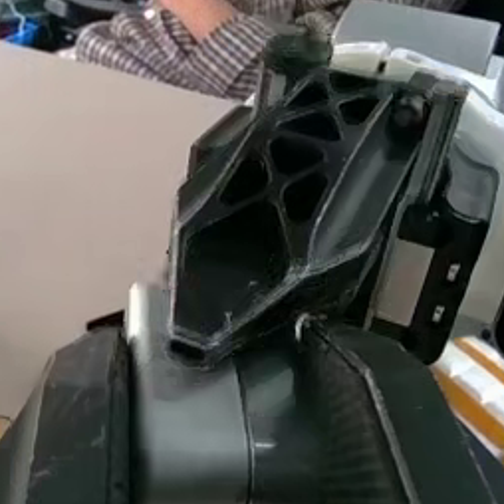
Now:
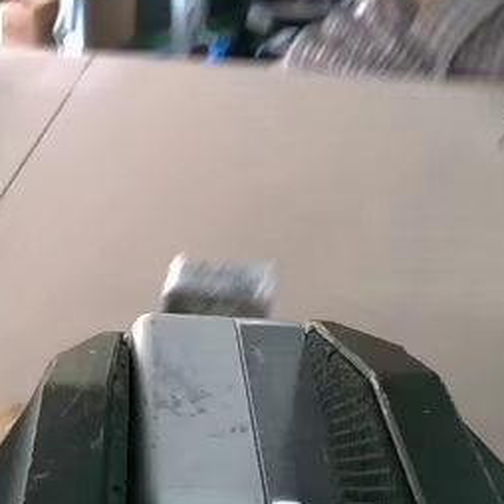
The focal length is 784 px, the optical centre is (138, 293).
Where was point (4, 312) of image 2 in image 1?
out of view
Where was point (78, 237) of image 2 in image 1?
out of view
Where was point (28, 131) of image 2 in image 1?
out of view
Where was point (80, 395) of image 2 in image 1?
on the gripper
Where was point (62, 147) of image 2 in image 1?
out of view
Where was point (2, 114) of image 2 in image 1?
out of view
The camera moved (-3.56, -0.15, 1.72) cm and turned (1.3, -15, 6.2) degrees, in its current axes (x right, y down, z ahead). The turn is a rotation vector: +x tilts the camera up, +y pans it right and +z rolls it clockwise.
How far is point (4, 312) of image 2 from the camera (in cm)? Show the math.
Match in image 1: out of view, so can't triangulate
Depth ≈ 34.6 cm
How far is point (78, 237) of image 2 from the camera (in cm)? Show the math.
Match in image 1: out of view, so can't triangulate
Depth ≈ 40.2 cm
